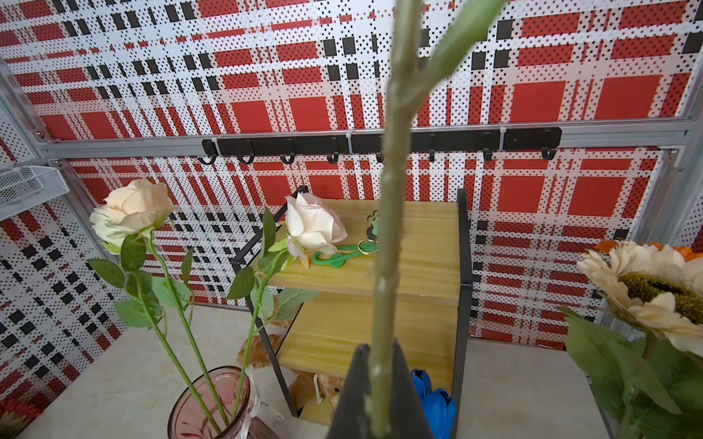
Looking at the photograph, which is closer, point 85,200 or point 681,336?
point 681,336

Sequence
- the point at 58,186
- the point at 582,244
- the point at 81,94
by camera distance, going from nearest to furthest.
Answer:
the point at 582,244 → the point at 81,94 → the point at 58,186

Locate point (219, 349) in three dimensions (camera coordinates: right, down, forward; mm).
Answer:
(-316, 294, 743)

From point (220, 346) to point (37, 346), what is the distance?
15.52 inches

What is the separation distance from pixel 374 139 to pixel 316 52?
0.155 m

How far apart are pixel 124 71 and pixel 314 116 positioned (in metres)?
0.371

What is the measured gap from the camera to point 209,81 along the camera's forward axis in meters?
0.521

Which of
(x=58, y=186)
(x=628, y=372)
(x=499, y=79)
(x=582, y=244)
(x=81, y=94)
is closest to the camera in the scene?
(x=628, y=372)

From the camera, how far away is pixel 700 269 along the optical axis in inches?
7.01

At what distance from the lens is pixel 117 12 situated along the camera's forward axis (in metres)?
0.497

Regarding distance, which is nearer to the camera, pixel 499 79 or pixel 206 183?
pixel 499 79

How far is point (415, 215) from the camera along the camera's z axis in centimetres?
45.2

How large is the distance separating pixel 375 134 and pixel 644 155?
408mm

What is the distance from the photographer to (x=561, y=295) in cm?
56.1

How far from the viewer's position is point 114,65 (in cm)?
55.4

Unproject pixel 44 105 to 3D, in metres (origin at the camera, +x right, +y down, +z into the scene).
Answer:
(-0.643, -0.226, 0.649)

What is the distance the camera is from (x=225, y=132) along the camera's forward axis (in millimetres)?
571

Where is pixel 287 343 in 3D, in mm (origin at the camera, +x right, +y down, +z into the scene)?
(-107, 196, 510)

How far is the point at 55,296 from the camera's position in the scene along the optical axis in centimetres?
75.4

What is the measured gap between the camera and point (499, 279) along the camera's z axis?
0.592m

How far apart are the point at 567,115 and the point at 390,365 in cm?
48.5

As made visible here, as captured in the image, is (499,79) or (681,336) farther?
(499,79)

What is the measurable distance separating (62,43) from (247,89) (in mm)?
366
